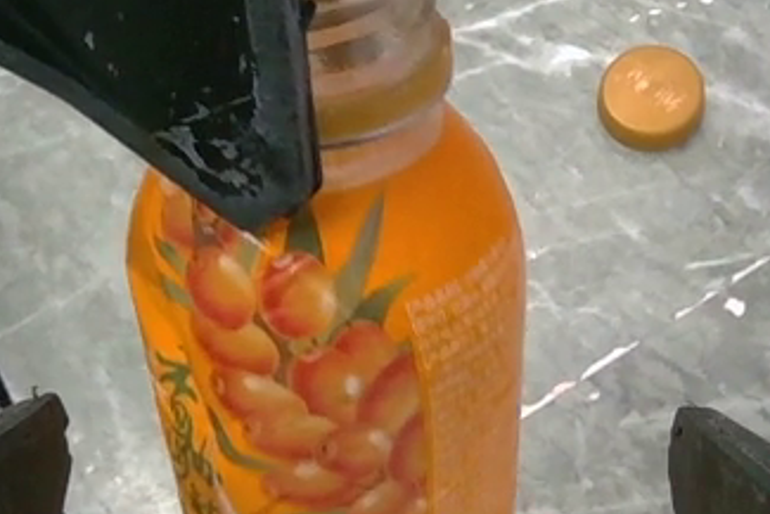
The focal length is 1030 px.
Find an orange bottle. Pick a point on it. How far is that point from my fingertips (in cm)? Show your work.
Where the fingertips would meet: at (362, 428), depth ≈ 14.9 cm
Orange bottle: at (330, 328), depth ≈ 13.3 cm
Forward = object depth - fingertip depth = 13.3 - 14.9 = -1.6 cm
Right of the fingertips ≈ -0.4 cm
Down from the fingertips ≈ -1.5 cm
Straight-line distance = sqrt(forward^2 + right^2 + down^2) = sqrt((-1.6)^2 + (-0.4)^2 + (-1.5)^2) = 2.2 cm
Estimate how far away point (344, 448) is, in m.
0.144
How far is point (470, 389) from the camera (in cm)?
14.7
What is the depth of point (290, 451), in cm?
14.4
